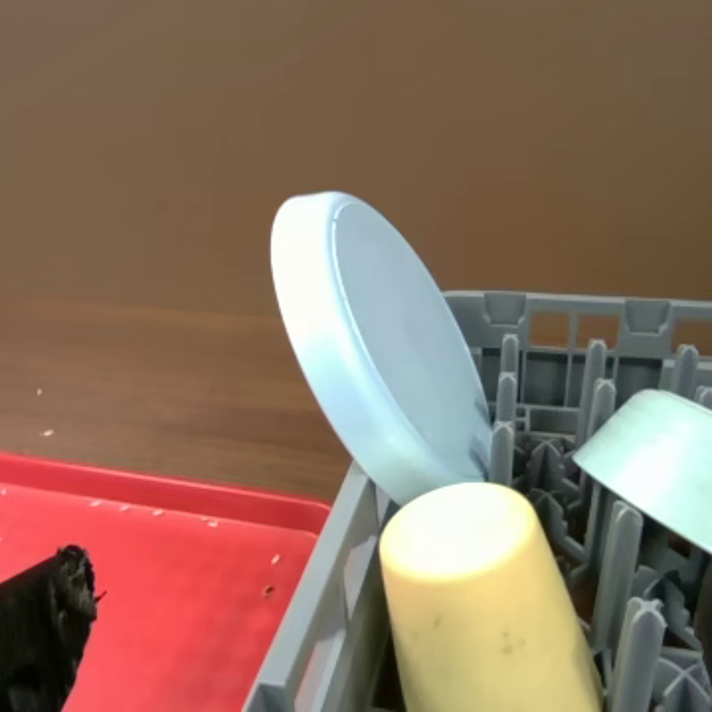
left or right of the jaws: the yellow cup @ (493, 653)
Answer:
right
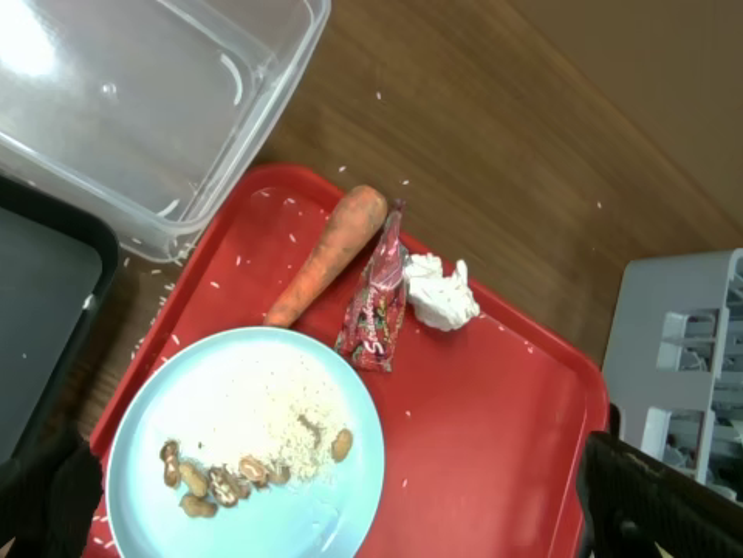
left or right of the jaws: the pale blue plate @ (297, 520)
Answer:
left
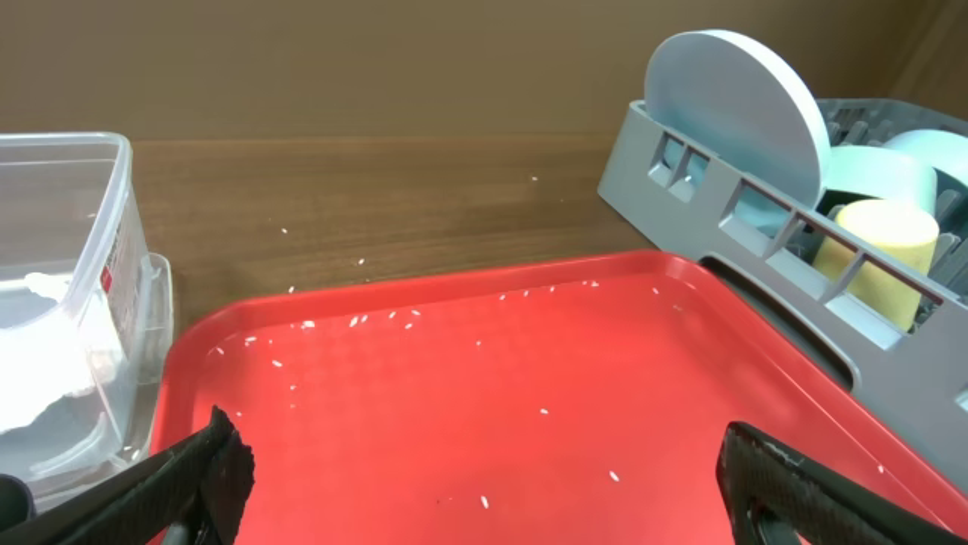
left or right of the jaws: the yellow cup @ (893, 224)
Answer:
right
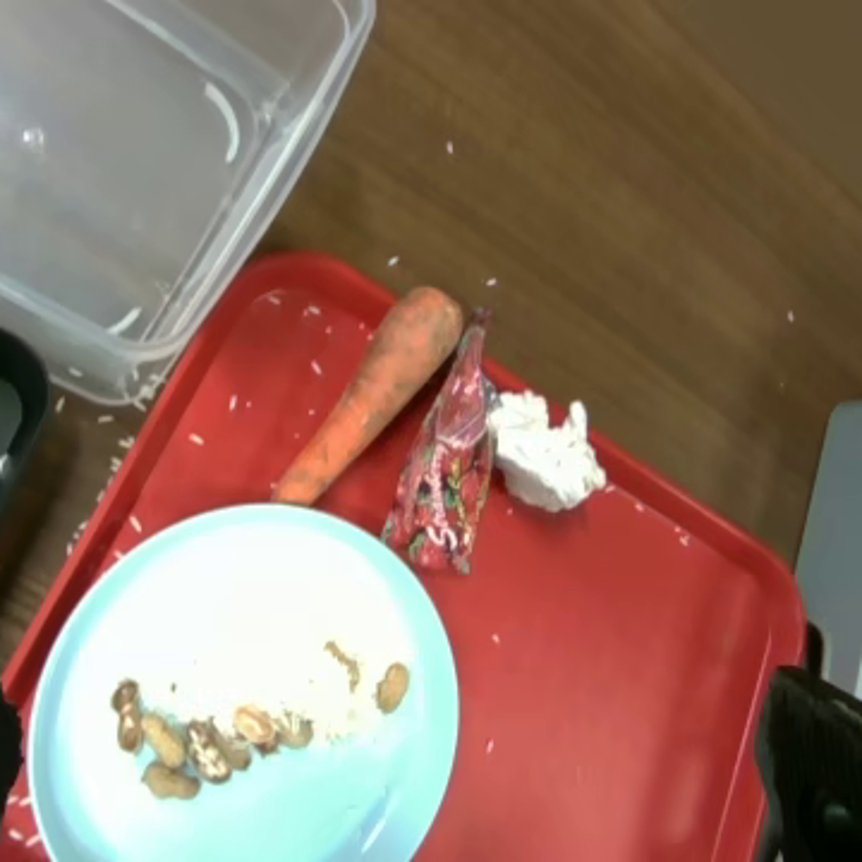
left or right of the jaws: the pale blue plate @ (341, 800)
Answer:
left
